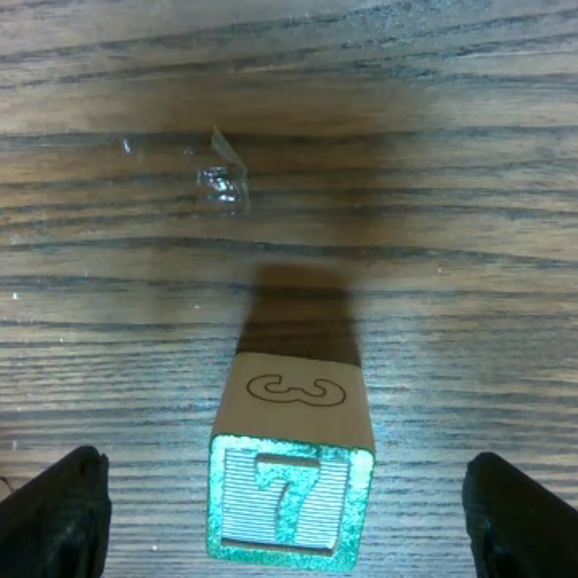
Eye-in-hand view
[request] Where's the small cube relative to you, gripper frame, all three ways? No need to be exact. Reply in plain English.
[reply] 0cm left, 1cm up and 0cm forward, relative to the hand.
